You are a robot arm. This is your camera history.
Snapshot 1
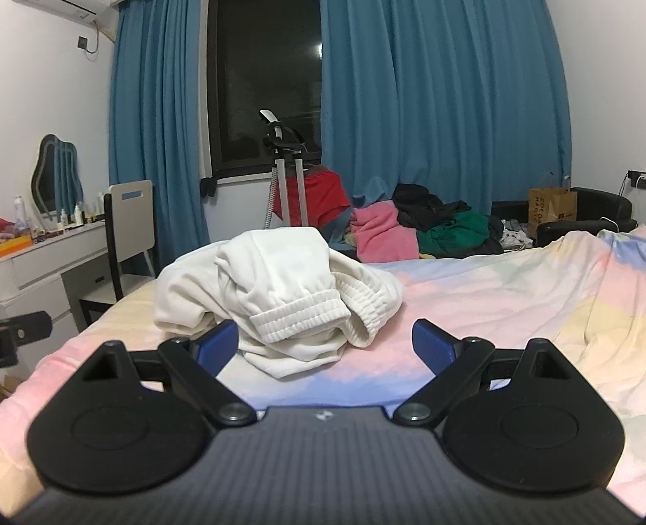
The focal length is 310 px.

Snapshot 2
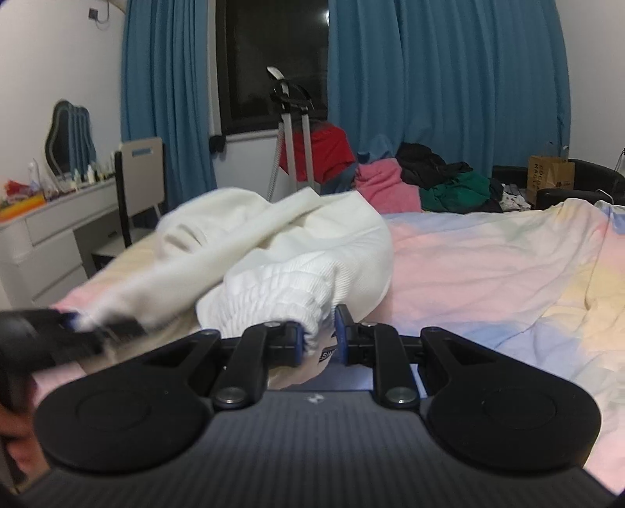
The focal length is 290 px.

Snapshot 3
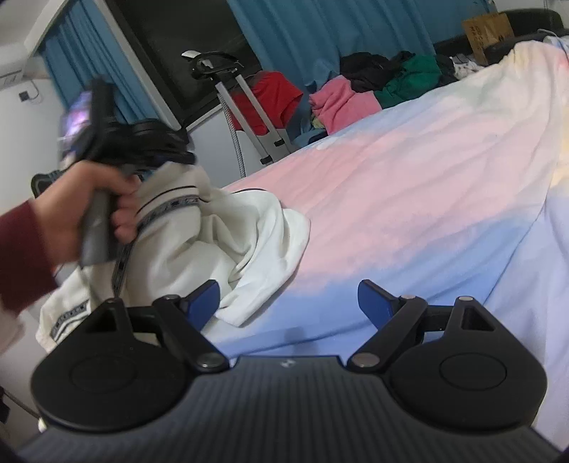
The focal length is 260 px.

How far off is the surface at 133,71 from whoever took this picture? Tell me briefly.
The surface at 133,71 is at a depth of 1.40 m.
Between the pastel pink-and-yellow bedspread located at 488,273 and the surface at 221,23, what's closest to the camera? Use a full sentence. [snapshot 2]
Of the pastel pink-and-yellow bedspread located at 488,273 and the surface at 221,23, the lower depth value goes to the pastel pink-and-yellow bedspread located at 488,273.
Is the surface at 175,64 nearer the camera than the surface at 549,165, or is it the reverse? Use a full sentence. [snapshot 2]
Checking the surface at 175,64 against the surface at 549,165, the one with less depth is the surface at 549,165.
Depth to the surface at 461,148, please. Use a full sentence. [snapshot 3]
The distance from the camera to the surface at 461,148 comes out to 0.29 m.
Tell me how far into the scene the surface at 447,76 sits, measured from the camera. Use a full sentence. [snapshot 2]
Relative to the camera, the surface at 447,76 sits at a depth of 1.39 m.
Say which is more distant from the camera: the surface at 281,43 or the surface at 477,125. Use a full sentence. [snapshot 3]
Of the pair the surface at 281,43 and the surface at 477,125, the one farther out is the surface at 281,43.
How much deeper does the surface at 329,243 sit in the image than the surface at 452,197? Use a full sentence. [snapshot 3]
The surface at 329,243 is more remote from the camera than the surface at 452,197 by 0.06 m.
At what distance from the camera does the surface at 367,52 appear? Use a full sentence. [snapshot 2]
The surface at 367,52 has a depth from the camera of 1.39 m.
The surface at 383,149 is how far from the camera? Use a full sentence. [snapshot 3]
The camera sees the surface at 383,149 at a depth of 0.40 m.
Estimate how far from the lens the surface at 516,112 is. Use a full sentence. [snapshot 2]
Relative to the camera, the surface at 516,112 sits at a depth of 1.36 m.
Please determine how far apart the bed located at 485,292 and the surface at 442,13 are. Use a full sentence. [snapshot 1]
As the crow flies, the bed located at 485,292 to the surface at 442,13 is 1.84 m.
